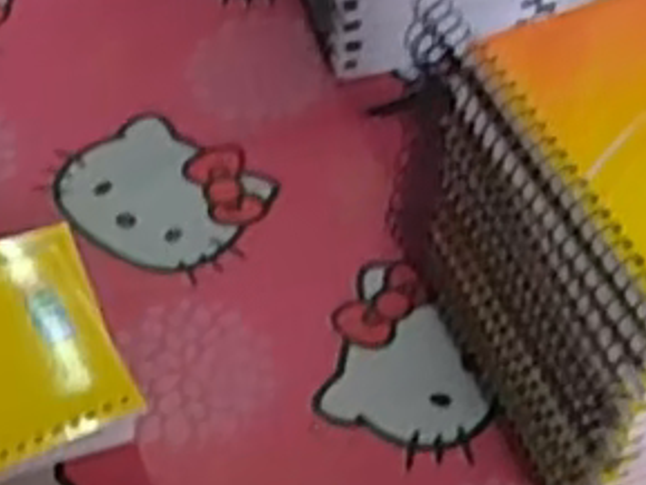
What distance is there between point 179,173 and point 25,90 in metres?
0.086

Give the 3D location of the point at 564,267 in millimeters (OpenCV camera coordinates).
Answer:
(74, 8, 418)

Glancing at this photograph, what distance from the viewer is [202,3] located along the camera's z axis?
0.644 m

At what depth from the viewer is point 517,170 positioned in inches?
16.91

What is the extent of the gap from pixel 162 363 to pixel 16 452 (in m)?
0.087

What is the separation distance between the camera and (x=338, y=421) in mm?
505

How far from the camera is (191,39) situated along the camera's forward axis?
62.7 centimetres

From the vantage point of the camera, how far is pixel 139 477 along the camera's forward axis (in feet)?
1.589

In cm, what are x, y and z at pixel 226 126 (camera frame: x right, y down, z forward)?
(-4.2, -5.0, 59.1)

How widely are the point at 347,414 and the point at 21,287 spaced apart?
0.427 ft

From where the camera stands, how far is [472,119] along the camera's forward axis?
0.456m

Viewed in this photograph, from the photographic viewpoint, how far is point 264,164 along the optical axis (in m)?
0.577

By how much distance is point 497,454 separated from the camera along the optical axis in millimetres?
494

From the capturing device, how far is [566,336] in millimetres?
430

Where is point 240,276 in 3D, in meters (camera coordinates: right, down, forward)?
(-0.034, 0.014, 0.543)

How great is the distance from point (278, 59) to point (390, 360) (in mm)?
170
